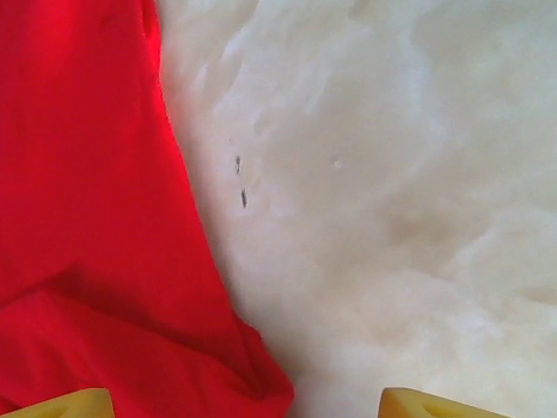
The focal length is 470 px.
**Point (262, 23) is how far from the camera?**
19.3cm

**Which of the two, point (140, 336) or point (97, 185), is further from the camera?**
Point (97, 185)

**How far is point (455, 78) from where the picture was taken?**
16.0cm

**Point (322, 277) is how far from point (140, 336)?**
7.7cm

